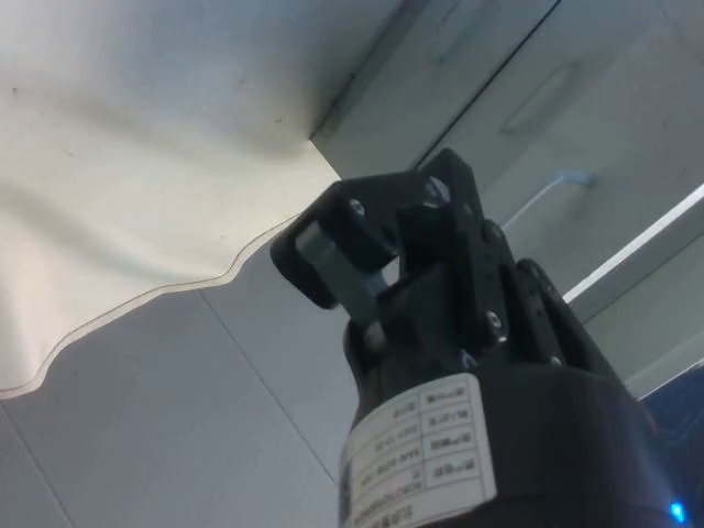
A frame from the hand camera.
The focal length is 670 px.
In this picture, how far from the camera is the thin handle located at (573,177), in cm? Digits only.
32.4
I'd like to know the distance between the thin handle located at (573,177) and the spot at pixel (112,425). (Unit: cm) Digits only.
108.0
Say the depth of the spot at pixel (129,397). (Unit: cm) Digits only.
122.8
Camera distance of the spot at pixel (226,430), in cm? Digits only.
123.2
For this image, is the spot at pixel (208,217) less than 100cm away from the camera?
yes
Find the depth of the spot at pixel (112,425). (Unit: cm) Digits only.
120.6
